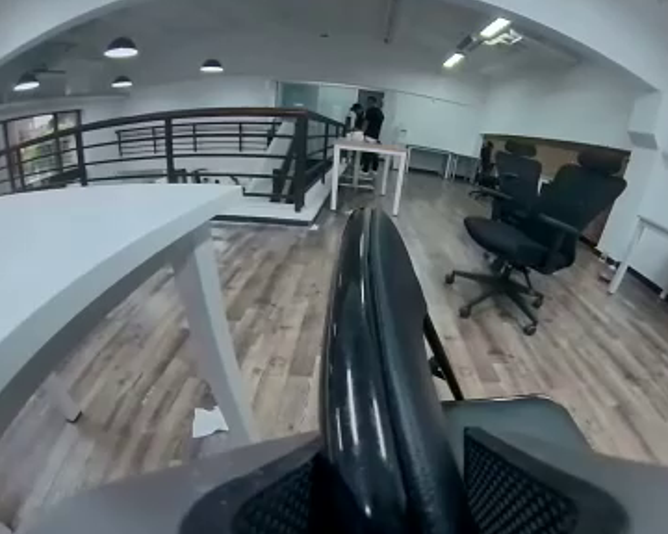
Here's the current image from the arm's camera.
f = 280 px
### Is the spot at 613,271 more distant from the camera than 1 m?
Yes.

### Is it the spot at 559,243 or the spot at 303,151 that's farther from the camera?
the spot at 303,151

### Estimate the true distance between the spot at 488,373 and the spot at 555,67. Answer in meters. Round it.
roughly 5.4 m

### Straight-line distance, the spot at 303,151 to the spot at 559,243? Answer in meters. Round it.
Around 2.2 m, point to point.

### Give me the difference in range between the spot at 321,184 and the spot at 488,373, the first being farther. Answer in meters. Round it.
My estimate is 2.8 m.

